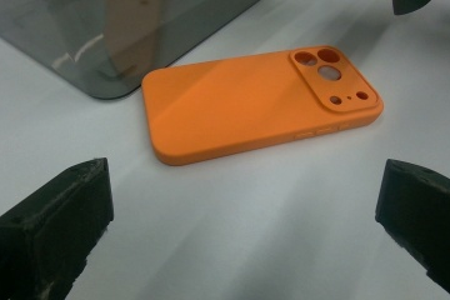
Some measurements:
the case depth from viewpoint ... 17.2 centimetres
longest side of the case ... 15.0 centimetres
